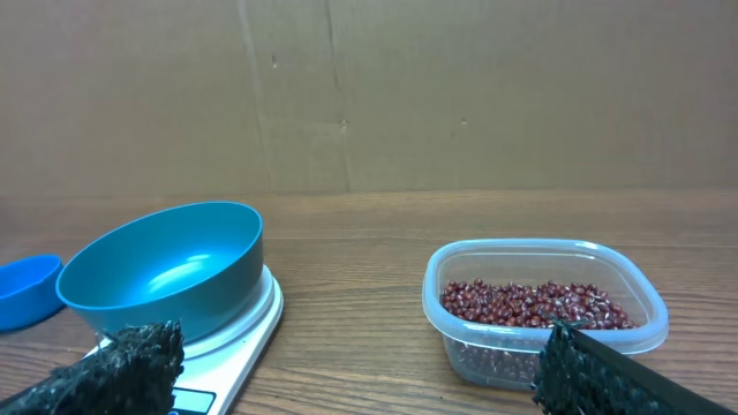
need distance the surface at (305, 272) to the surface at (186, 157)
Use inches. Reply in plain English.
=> It comes to 15.7 in.
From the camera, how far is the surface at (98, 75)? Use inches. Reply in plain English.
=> Around 26.1 in.
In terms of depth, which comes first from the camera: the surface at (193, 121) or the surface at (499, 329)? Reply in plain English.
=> The surface at (499, 329), it seems.
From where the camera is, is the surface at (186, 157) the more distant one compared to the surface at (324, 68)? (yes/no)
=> yes
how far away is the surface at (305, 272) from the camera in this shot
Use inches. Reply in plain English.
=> I'd say 17.8 in.
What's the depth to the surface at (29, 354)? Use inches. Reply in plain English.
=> 14.5 in from the camera.
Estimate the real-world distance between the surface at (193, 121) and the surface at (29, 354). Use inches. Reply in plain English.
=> The distance is about 16.6 in.
